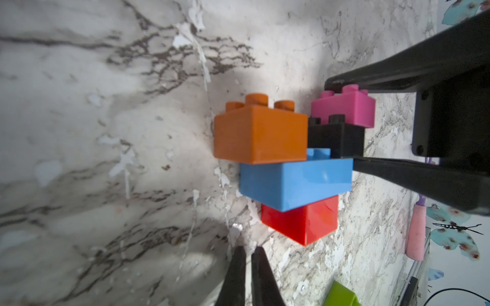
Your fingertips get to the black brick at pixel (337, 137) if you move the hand 5 cm right, 5 cm up and 2 cm forward.
